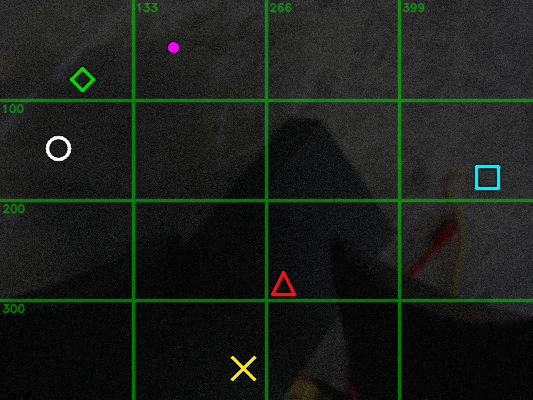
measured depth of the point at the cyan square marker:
32 cm
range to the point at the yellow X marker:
16 cm
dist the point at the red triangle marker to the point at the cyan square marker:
27 cm
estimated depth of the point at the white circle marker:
12 cm
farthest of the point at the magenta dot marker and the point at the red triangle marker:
the point at the red triangle marker
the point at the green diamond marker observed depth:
12 cm
